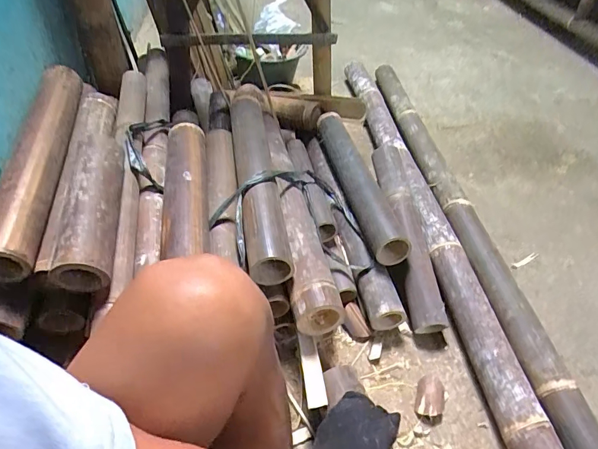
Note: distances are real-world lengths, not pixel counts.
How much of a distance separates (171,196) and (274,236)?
23.6cm

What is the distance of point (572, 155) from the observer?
1224 mm

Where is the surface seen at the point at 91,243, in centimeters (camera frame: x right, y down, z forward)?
(-31.5, 2.8, 64.2)

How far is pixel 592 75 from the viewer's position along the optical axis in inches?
59.18

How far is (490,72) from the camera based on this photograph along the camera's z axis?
1.59 meters

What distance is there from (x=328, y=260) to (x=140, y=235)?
0.36 metres

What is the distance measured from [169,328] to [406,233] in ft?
2.08

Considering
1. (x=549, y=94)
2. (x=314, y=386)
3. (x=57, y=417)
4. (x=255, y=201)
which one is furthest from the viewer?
(x=549, y=94)

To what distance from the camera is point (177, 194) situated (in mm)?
829

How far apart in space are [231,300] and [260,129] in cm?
73.6

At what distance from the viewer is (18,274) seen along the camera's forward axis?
2.123ft

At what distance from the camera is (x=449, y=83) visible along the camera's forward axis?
1.55 metres

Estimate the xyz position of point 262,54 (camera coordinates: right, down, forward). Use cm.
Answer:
(-10.4, -48.4, 121.0)

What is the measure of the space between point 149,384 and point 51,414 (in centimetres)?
8.4

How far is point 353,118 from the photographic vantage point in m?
1.18

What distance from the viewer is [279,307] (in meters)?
0.74

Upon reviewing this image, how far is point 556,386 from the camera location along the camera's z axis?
67.5 cm

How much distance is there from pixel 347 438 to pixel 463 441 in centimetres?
22.5

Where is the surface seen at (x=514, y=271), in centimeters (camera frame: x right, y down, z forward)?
(47.1, 10.2, 92.8)

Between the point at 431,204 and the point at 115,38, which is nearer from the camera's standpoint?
the point at 431,204

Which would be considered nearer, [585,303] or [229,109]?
[585,303]

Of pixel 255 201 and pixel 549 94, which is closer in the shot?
pixel 255 201

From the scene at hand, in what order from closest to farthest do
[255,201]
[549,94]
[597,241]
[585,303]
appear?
1. [255,201]
2. [585,303]
3. [597,241]
4. [549,94]
